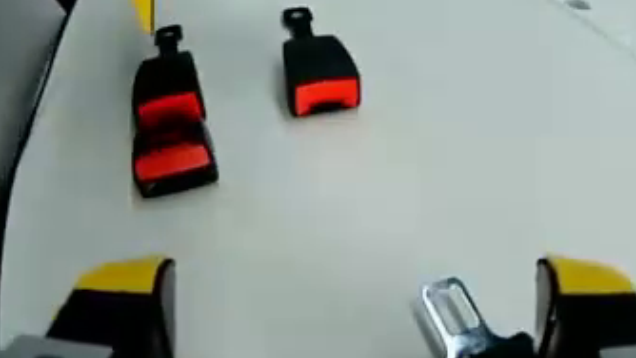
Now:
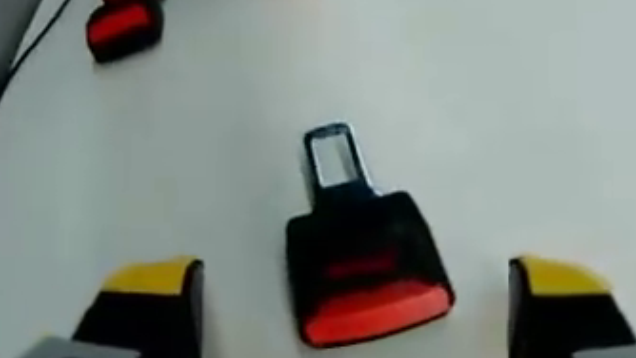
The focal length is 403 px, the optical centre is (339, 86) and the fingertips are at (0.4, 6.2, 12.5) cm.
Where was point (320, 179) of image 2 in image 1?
[441, 330]
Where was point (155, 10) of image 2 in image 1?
[206, 142]
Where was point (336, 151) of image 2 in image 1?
[452, 302]
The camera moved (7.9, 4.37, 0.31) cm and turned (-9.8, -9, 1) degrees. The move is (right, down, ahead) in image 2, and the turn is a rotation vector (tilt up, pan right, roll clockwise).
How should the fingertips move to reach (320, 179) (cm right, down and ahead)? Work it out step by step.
In image 1: (441, 330)
Lens distortion: too large to triangulate
Estimated depth ≈ 14.4 cm
Right of the camera = (x - centre x) · depth / focal length = (320 - 339) · 14.4 / 403 = -0.7 cm
Down from the camera = (y - centre y) · depth / focal length = (179 - 86) · 14.4 / 403 = 3.3 cm
From the fingertips = (right, down, depth) - fingertips = (-0.7, 3.3, 14.4) - (0.4, 6.2, 12.5) = (-1.1, -2.9, 1.9) cm
Is that point where the fingertips would close? no
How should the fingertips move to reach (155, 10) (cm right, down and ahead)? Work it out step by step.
In image 1: (206, 142)
Lens distortion: too large to triangulate
Estimated depth ≈ 23.5 cm
Right of the camera ≈ -11.7 cm
Down from the camera ≈ -4.8 cm
From the fingertips = (right, down, depth) - fingertips = (-11.7, -4.8, 23.5) - (0.4, 6.2, 12.5) = (-12.1, -11.0, 11.0) cm
Is that point where the fingertips would close? no
